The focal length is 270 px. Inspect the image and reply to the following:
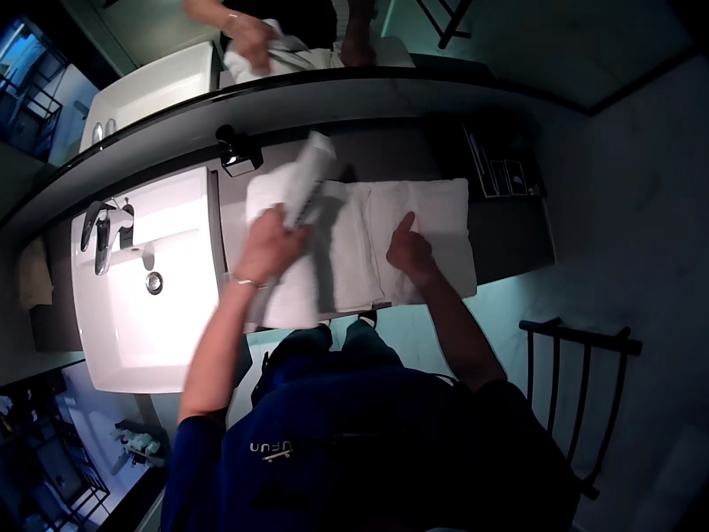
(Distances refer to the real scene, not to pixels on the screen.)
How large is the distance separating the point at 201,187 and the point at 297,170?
10.79 inches

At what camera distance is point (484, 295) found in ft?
3.53

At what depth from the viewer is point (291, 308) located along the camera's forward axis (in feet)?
1.26

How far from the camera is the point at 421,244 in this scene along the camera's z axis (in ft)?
1.57

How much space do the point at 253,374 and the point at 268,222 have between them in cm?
38.5

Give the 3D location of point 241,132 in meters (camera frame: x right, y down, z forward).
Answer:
(-0.234, -0.280, 0.485)

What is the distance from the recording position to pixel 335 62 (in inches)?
22.49

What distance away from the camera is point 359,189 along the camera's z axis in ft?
1.80

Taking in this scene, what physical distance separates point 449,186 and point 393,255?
196 millimetres

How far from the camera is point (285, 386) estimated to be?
286 mm

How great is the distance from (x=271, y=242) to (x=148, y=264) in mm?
496

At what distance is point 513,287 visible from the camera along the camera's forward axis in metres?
0.91

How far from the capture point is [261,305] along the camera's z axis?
0.38 m

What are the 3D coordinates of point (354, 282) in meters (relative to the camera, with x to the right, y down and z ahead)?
(0.001, 0.032, 0.538)

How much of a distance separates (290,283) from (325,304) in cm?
16.4

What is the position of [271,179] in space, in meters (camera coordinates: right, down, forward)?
(-0.134, -0.139, 0.411)

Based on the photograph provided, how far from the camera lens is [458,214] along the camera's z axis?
0.53 meters
